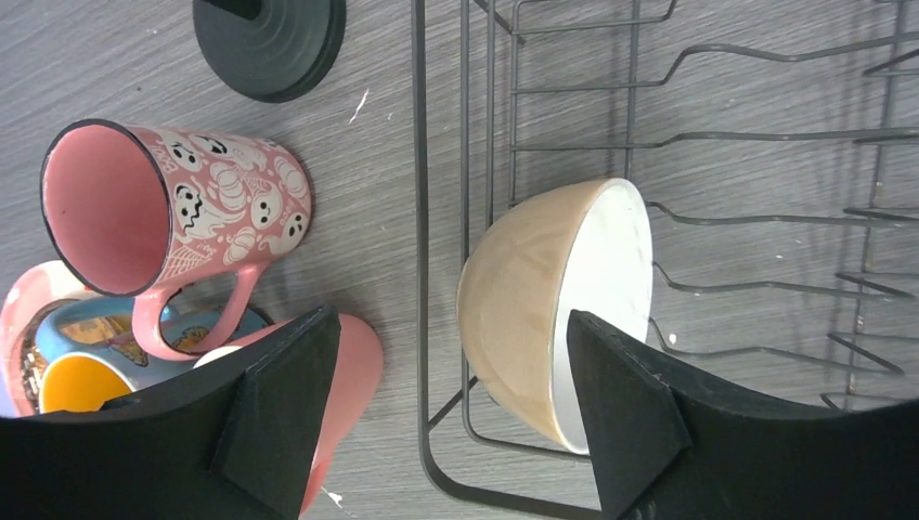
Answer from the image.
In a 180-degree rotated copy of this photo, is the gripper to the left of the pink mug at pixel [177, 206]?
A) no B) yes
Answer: B)
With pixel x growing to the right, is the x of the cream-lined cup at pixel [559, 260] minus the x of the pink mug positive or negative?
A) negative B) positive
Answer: B)
